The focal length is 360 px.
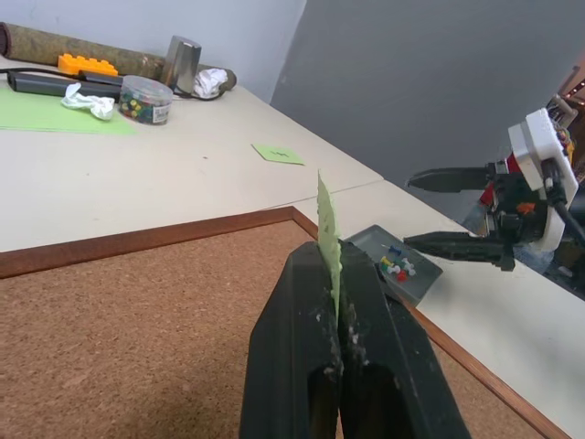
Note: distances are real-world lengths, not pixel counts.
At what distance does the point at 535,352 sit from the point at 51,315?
38.3 centimetres

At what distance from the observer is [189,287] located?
8.67 inches

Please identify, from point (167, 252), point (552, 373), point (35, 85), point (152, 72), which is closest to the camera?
point (167, 252)

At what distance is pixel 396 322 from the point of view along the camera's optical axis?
6.4 cm

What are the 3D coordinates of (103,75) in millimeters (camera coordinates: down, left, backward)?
(-202, 258, -479)

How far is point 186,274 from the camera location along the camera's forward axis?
0.228 metres

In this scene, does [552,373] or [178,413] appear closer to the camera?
[178,413]

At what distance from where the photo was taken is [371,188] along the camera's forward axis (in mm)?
568

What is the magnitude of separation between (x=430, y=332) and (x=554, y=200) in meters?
0.130

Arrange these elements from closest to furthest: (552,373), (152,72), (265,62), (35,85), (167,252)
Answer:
(167,252), (552,373), (35,85), (152,72), (265,62)

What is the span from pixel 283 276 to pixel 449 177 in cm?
32.2

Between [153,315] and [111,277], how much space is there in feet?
0.116

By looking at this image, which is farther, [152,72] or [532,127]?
[152,72]

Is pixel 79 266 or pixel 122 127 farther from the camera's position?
pixel 122 127

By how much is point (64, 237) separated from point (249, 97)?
615 millimetres

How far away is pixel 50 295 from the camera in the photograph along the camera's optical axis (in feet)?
0.584

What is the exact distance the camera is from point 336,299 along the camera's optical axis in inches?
2.65

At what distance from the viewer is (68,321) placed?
171 millimetres

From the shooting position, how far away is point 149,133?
41.8 centimetres

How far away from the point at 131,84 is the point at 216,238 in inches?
11.05

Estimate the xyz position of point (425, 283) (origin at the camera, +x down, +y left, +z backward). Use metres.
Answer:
(0.060, -0.131, -0.354)

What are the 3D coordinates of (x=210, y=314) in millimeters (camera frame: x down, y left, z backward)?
(53, 49, -209)

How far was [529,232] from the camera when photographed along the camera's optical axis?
29.1 centimetres
